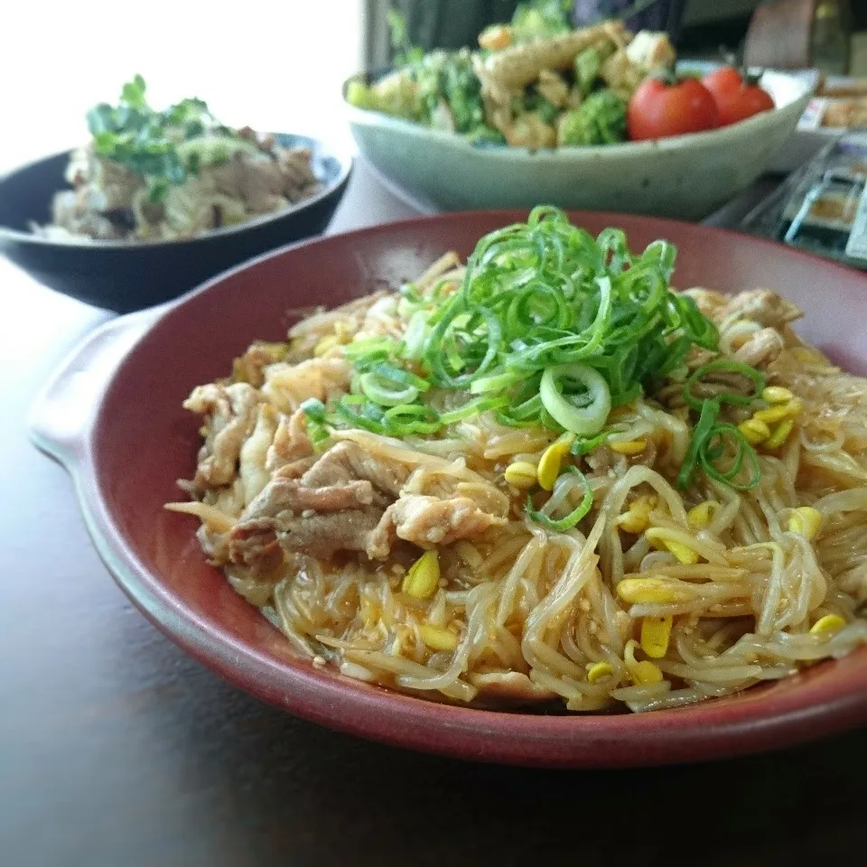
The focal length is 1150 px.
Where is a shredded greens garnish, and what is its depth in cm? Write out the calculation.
Pixel: (545, 350)
Opposite edges: (347, 347), (762, 379)
Span in the image = √((762 − 347)² + (379 − 347)²) = 416 px
Actual span ≈ 9.2 cm
Distance = focal length × actual span ÷ span in the image = 1150 × 9.2 ÷ 416 = 25.4 cm
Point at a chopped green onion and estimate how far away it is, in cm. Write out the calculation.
Pixel: (725, 394)
Opposite edges: (684, 387), (764, 378)
Span in the image = √((764 − 684)² + (387 − 378)²) = 81 px
Actual span ≈ 1.8 cm
Distance = focal length × actual span ÷ span in the image = 1150 × 1.8 ÷ 81 = 25.6 cm
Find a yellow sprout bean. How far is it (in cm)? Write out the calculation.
Pixel: (651, 591)
Opposite edges: (617, 589), (691, 595)
Span in the image = √((691 − 617)² + (595 − 589)²) = 74 px
Actual span ≈ 1.5 cm
Distance = focal length × actual span ÷ span in the image = 1150 × 1.5 ÷ 74 = 23.3 cm
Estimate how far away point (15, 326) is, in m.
0.349
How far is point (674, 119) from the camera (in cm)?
33.9
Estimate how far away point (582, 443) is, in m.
0.238
